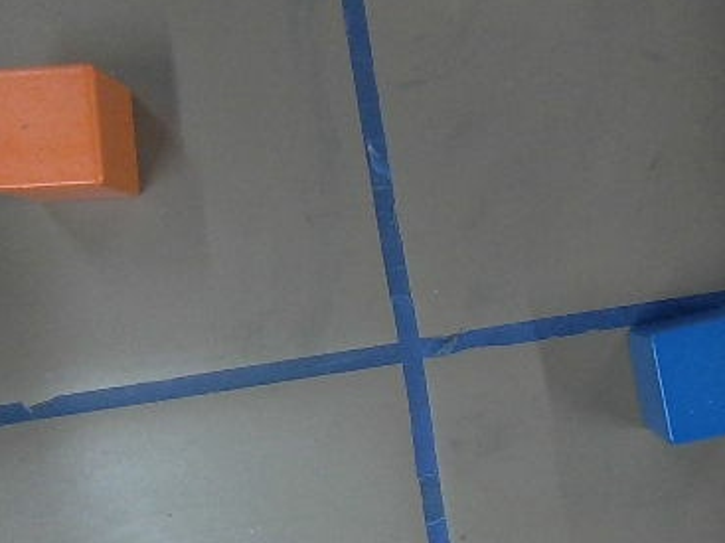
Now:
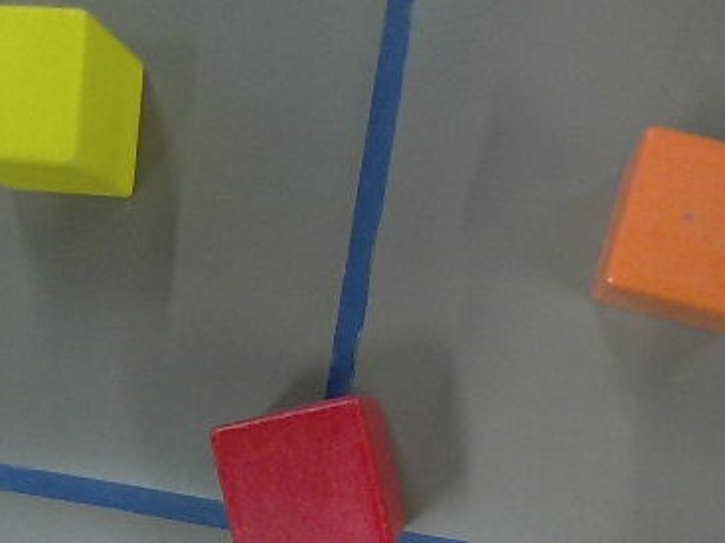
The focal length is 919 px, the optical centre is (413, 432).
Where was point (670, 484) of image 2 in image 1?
[141, 314]
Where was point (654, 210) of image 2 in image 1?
[2, 129]
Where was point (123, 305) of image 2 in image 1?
out of view
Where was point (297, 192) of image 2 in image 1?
out of view
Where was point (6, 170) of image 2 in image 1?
out of view
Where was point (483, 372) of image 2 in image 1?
out of view
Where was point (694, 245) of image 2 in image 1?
[36, 145]
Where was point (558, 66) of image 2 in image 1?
out of view
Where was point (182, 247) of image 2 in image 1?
out of view
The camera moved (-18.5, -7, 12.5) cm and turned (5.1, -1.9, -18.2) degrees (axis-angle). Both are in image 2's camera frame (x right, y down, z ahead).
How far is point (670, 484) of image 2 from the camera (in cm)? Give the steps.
Same point in image 1: (141, 314)
Lens distortion: small
Corrected for the turn = (141, 314) rotated by (-5.1, 1.9, 18.2) degrees = (213, 323)
Disparity in x = 213 - 670 = -457 px
Pixels from centre = 213 - 413 = -200 px
Depth = (focal length * move right - pixels from centre * move ahead) / disparity = (919 * (-18.5) - (-200) * 12.5) / (-457) = (-17001.5 - (-2500)) / (-457) = -14501.5 / (-457) = 31.7 cm
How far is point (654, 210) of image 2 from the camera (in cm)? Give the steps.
Same point in image 1: (2, 129)
Lens distortion: small
Corrected for the turn = (2, 129) rotated by (-5.1, 1.9, 18.2) degrees = (146, 117)
Disparity in x = 146 - 654 = -508 px
Pixels from centre = 146 - 413 = -267 px
Depth = (focal length * move right - pixels from centre * move ahead) / disparity = (919 * (-18.5) - (-267) * 12.5) / (-508) = (-17001.5 - (-3337.5)) / (-508) = -13664 / (-508) = 26.9 cm
